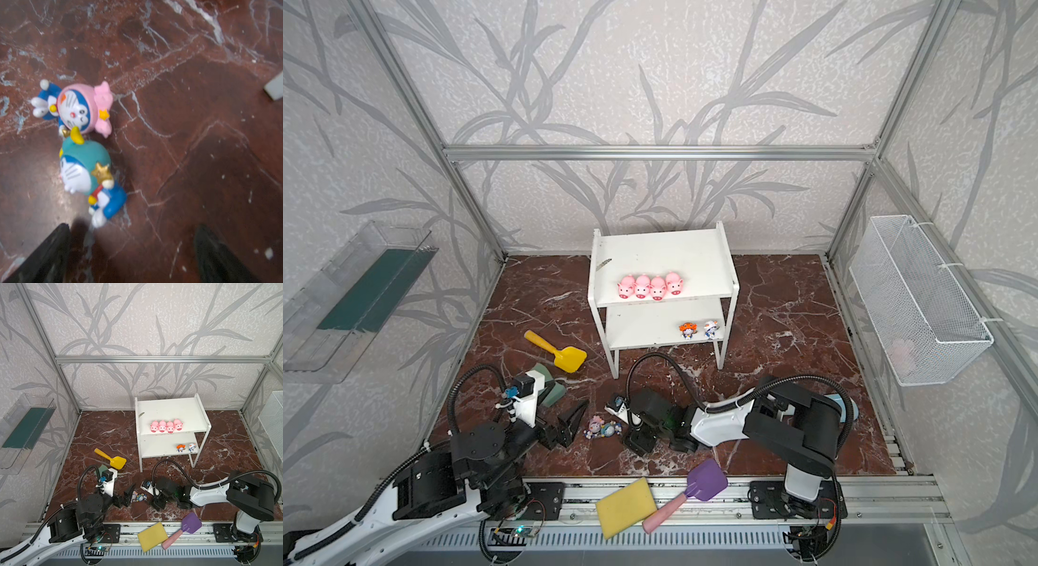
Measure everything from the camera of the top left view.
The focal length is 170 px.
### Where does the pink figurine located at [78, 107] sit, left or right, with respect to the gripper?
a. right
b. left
b

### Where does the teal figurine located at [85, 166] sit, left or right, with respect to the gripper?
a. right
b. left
b

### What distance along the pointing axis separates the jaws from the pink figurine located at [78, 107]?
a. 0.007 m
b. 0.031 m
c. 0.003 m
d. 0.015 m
b

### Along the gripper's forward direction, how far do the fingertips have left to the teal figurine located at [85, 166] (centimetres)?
0.7 cm

